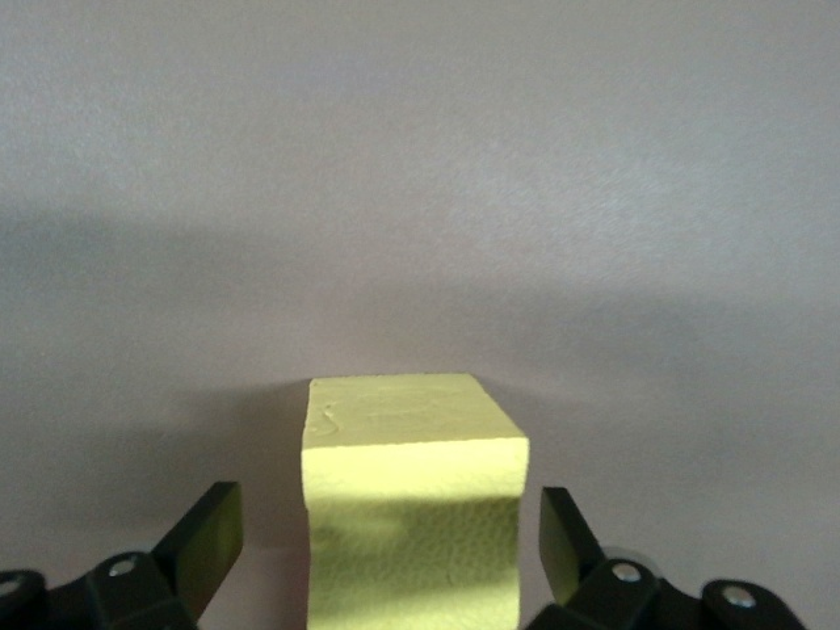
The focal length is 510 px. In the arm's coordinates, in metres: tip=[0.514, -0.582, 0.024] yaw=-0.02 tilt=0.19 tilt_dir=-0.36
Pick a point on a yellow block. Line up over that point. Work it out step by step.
Yellow block: pixel (412, 500)
Where the gripper would land: (392, 512)
Gap right in the picture: about 0.002 m
Gap up in the picture: about 0.022 m
Picture right, in the arm's axes = (cos(yaw), sin(yaw)) = (cos(-0.02), sin(-0.02)) = (1.000, -0.020)
Picture up, in the arm's axes = (-sin(yaw), cos(yaw)) = (0.020, 1.000)
Move = gap right * picture right + gap up * picture up = 0.002 * (1.000, -0.020) + 0.022 * (0.020, 1.000) = (0.002, 0.022) m
Target = tip + move = (0.514, -0.582) + (0.002, 0.022) = (0.516, -0.560) m
Distance to move = sqrt(0.002^2 + 0.022^2) = 0.022 m
Lined up before the move (within 0.02 m)? 0.022 >= 0.02, so no
